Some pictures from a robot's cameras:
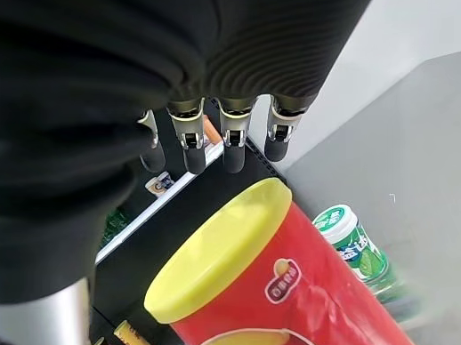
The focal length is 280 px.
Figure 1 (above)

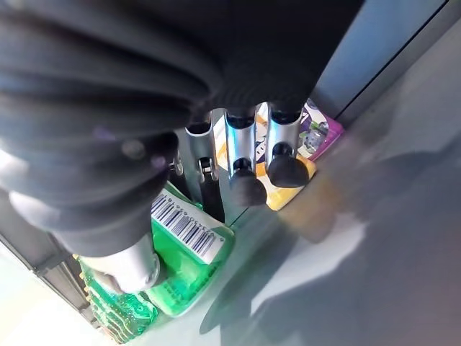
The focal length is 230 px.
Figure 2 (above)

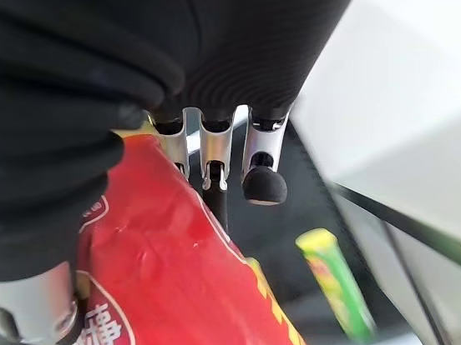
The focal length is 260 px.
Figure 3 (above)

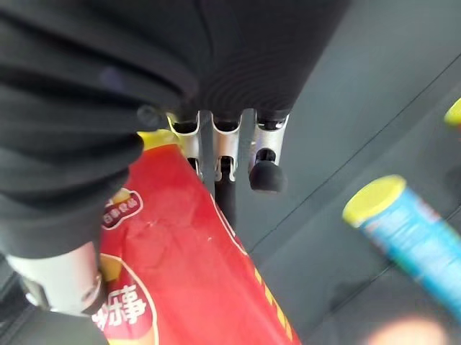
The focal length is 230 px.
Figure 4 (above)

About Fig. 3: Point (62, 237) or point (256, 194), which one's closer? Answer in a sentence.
Point (62, 237) is closer to the camera.

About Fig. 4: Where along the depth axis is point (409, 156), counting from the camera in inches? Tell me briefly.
Roughly 16.0 in from the viewpoint.

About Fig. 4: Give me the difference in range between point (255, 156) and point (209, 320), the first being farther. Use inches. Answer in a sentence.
Point (255, 156) is farther by 1.5 in.

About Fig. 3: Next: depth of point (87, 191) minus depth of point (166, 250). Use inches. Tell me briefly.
Close to -1.3 in.

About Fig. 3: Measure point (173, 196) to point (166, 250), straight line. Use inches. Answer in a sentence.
I get 0.9 in.

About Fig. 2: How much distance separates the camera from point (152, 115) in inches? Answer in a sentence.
It's roughly 2.4 in from the lens.

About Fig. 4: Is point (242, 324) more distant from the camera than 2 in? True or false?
True.

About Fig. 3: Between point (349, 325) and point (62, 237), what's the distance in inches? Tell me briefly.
23.0 in

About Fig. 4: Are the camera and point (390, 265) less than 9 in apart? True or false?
False.

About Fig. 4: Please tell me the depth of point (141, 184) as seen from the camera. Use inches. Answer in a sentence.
I'd estimate 4.2 in.

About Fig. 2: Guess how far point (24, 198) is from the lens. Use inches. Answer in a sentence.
That's 2.6 in.

